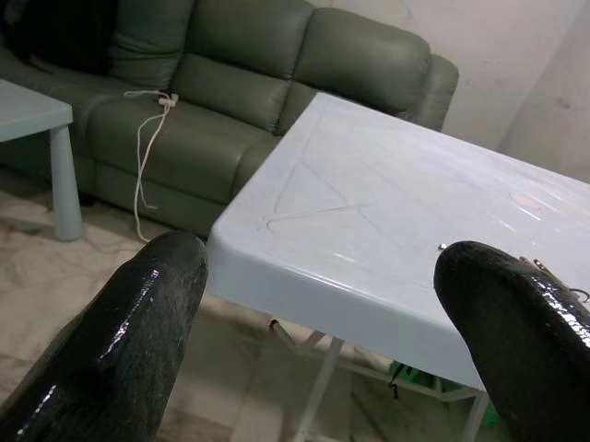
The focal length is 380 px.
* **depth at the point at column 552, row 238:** 18.6 inches
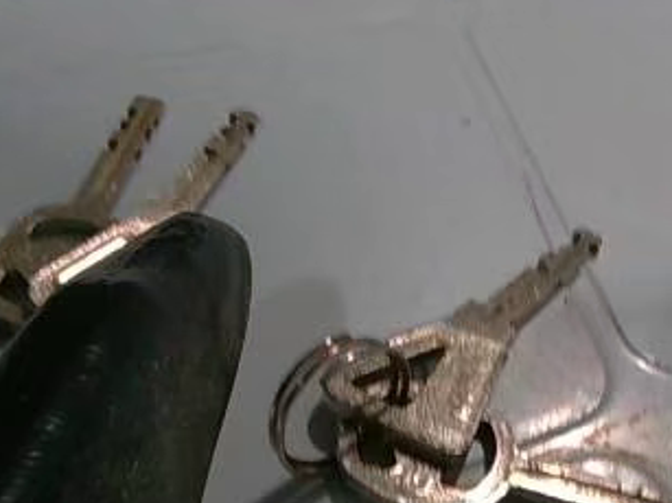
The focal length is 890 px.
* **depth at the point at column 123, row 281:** 3.2 inches
